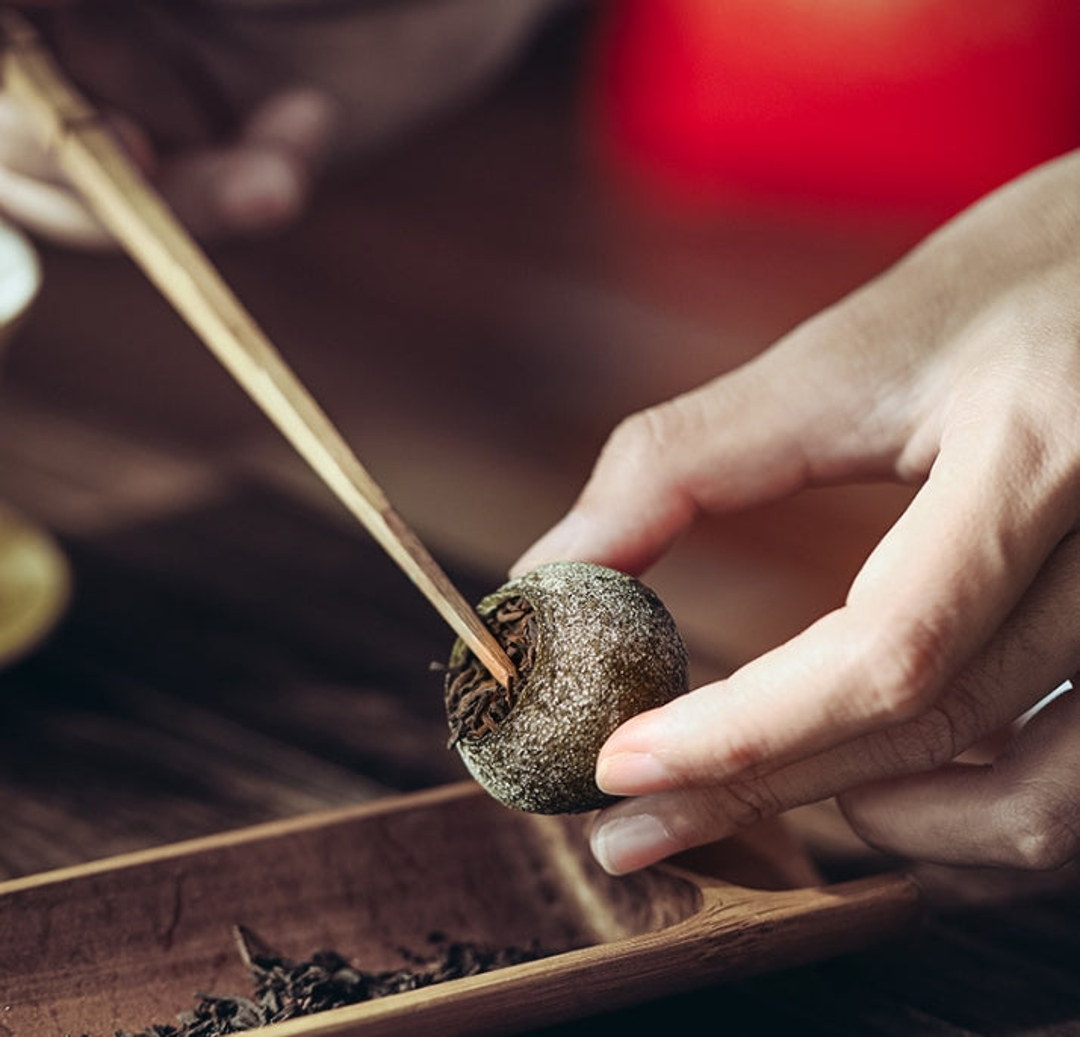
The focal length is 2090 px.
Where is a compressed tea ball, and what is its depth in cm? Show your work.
Pixel: (560, 683)
Endpoints: (487, 789), (633, 577)
Apparent span = sqrt((633 - 487)^2 + (789 - 577)^2) = 257 px
Actual span ≈ 3.8 cm
Distance from the camera = focal length * actual span / apparent span = 2090 * 3.8 / 257 = 30.9 cm
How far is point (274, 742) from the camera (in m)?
0.388
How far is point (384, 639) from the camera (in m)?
0.419
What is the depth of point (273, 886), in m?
0.327
